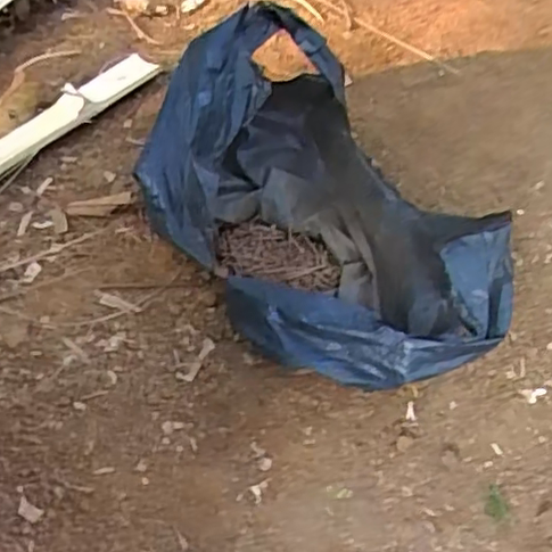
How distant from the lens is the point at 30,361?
0.512m

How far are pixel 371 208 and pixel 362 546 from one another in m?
0.256

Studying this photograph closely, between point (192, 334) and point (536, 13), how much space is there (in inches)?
22.52

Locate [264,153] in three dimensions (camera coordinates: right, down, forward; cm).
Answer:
(-0.9, -10.2, 60.1)

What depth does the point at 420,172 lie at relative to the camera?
0.656m

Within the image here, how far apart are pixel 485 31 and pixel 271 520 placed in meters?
0.595

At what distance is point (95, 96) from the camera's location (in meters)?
0.669

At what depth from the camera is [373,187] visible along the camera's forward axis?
0.565 meters

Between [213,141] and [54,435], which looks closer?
[54,435]

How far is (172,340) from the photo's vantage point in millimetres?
524

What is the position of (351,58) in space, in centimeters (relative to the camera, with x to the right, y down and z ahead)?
(7.7, -22.2, 74.4)

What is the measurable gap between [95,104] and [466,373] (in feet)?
1.329

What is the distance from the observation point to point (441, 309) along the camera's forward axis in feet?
1.586

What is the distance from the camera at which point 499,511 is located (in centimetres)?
46.4

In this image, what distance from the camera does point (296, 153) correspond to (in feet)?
2.010

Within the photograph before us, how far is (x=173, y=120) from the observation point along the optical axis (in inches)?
21.24

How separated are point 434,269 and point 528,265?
5.68 inches

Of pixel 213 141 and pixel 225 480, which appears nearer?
pixel 225 480

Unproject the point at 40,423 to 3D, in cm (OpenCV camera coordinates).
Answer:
(-15.9, 10.0, 48.3)

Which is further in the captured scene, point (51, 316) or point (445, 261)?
point (51, 316)

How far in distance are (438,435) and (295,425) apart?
98 millimetres
